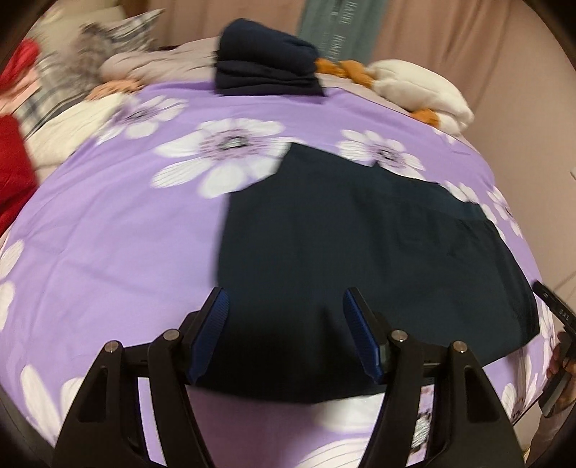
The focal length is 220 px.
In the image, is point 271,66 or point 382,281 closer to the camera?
point 382,281

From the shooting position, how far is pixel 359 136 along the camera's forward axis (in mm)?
477

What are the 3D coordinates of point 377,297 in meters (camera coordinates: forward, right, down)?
(0.204, 0.089, 0.062)

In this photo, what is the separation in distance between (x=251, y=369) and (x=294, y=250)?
0.121 metres

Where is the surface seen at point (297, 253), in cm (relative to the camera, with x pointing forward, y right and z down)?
(21.8, 0.8, 1.8)

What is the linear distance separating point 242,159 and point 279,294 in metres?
0.217

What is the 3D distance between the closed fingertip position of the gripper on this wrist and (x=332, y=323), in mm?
73

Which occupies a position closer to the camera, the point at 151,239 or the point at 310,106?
the point at 151,239

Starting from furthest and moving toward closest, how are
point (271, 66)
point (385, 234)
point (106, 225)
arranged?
point (271, 66)
point (385, 234)
point (106, 225)

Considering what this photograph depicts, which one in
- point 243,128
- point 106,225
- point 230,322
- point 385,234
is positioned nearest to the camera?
point 230,322

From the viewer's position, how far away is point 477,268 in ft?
0.867

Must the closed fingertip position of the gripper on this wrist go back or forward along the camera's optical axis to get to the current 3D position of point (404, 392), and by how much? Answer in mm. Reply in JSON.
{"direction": "back", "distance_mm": 86}

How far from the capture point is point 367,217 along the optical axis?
0.281m

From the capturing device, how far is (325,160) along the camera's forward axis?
288mm

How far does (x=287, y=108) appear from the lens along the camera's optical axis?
486 mm

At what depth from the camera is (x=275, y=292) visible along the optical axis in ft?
0.612

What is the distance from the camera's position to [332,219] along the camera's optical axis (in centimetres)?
26.1

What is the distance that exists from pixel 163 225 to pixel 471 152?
100.4 centimetres

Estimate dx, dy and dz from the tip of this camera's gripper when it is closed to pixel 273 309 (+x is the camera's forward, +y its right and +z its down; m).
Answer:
(0.046, -0.013, 0.027)

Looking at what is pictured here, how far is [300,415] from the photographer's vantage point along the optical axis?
0.420 feet

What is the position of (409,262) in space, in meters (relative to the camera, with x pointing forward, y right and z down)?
(0.245, 0.149, 0.034)

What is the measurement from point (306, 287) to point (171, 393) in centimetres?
16.1

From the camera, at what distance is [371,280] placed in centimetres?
21.6

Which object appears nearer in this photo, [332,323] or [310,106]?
[332,323]

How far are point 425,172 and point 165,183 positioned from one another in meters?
0.545

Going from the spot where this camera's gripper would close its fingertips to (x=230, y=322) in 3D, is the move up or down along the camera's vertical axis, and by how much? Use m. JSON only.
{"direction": "down", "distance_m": 0.034}

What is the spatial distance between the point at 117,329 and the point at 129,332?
0.014m
